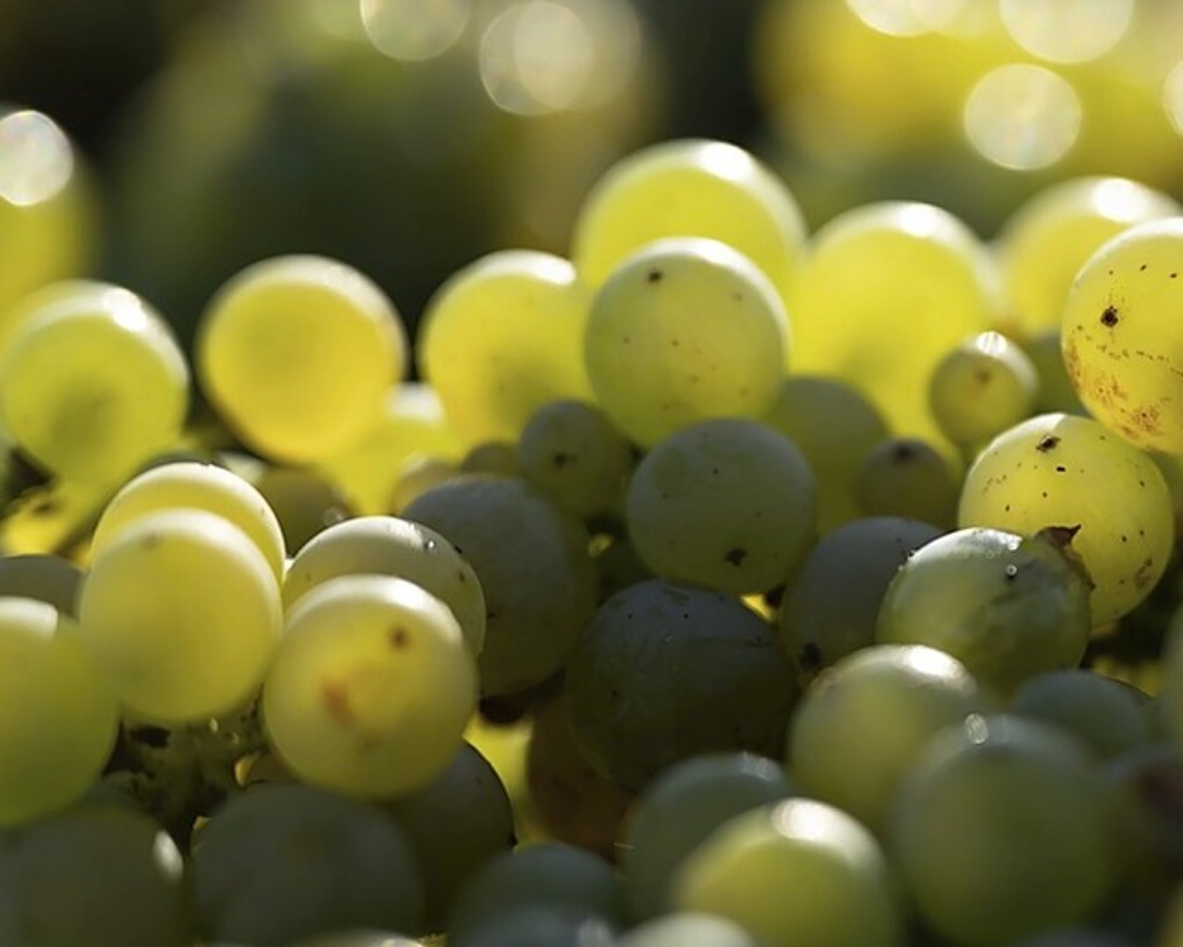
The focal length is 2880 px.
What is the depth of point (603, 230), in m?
0.194
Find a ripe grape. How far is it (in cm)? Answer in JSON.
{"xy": [690, 208], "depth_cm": 19.2}
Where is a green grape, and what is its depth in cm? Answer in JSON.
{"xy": [891, 304], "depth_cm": 18.8}
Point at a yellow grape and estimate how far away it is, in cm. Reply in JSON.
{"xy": [298, 354], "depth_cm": 19.1}
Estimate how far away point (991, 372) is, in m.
0.176
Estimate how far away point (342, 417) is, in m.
0.192
